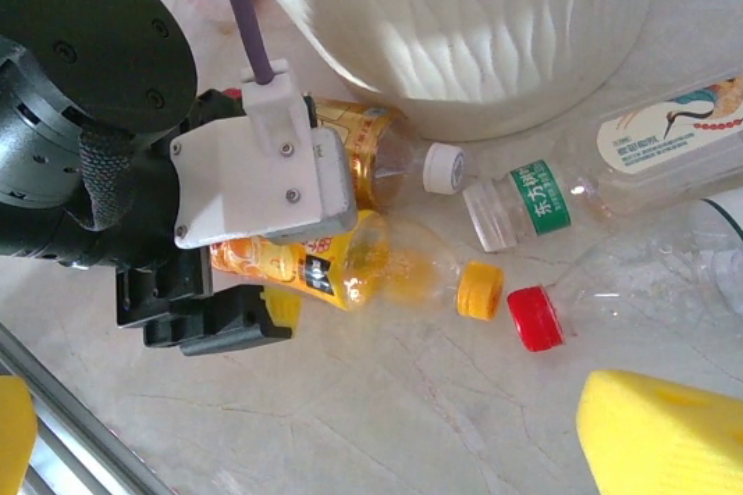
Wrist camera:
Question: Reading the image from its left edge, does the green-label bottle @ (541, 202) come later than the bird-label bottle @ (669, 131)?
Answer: no

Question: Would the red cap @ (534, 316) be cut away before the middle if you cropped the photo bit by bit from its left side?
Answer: no

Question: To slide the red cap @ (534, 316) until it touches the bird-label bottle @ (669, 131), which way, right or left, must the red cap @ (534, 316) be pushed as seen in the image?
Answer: right

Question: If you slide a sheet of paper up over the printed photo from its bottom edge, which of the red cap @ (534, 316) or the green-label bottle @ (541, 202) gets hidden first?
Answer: the red cap

